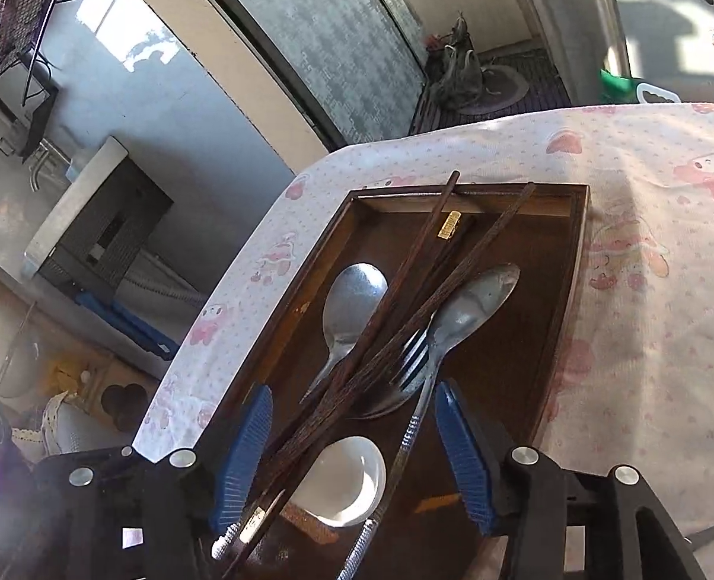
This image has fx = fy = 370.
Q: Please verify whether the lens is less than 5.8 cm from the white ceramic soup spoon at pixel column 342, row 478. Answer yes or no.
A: no
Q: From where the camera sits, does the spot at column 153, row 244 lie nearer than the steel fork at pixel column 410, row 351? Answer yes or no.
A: no
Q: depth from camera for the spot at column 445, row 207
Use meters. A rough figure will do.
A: Approximately 0.23 m.
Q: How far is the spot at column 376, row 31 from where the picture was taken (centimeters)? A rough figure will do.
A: It's about 112 cm away.
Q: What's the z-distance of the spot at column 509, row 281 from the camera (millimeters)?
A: The camera is 148 mm from the spot at column 509, row 281.
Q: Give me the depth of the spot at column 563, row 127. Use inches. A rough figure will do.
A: 9 in or so.
